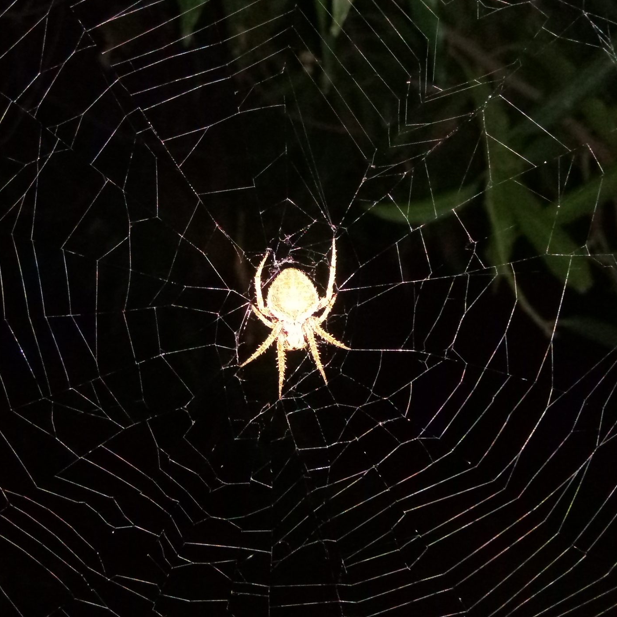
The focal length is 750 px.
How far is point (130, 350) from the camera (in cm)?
25.5
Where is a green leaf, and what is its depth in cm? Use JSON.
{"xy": [523, 210], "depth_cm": 23.6}
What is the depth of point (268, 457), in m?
0.28
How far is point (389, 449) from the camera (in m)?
0.28
